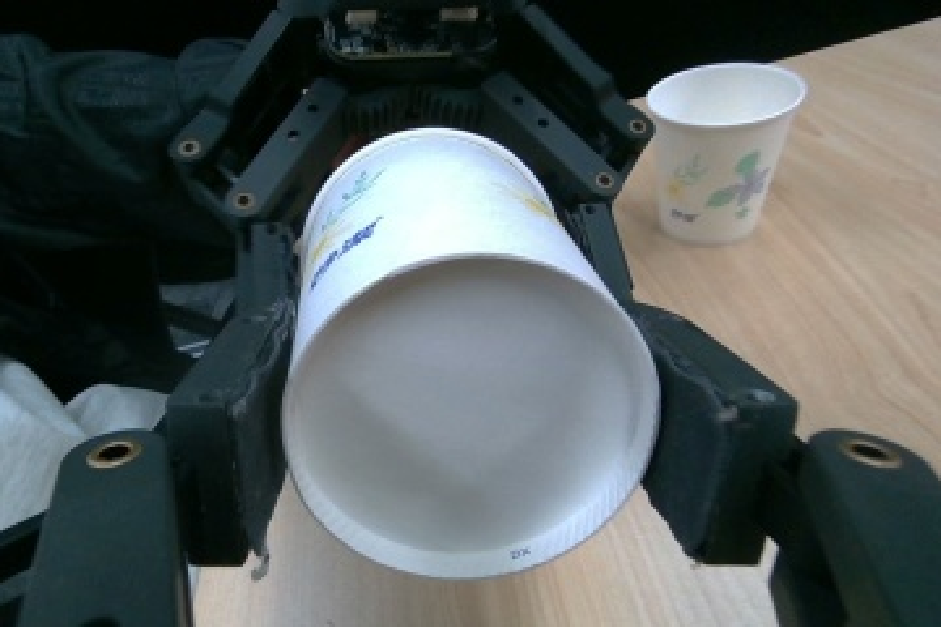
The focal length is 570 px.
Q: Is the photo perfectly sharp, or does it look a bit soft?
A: The photo looks a bit soft, with fine details slightly blurred.
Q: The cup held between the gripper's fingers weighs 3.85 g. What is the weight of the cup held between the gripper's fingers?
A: The held cup weighs 3.85 g.
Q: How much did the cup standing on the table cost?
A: Can't tell from the photo.
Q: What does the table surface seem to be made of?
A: It seems to be made of light-coloured wood or a wood-look laminate.
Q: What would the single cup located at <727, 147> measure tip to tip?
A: 98 mm
